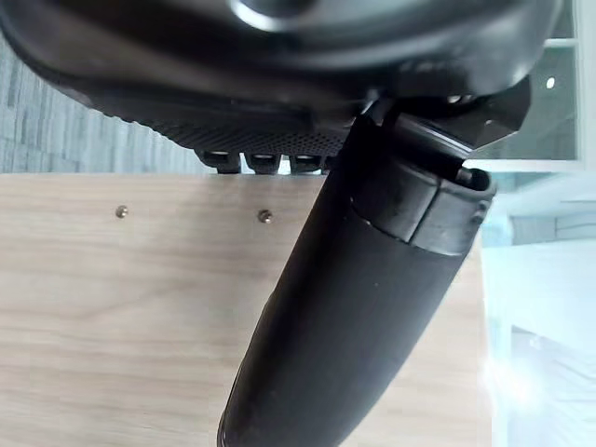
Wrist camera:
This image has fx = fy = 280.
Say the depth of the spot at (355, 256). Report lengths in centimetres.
About 5.2cm from the camera.

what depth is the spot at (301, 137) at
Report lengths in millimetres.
Approximately 78mm.

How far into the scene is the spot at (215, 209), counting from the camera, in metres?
Around 0.153m.

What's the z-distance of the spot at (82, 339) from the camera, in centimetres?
The depth is 14.4cm.

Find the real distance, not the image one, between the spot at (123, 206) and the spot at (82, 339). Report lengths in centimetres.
Estimated: 7.4cm.

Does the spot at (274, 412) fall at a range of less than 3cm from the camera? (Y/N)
N

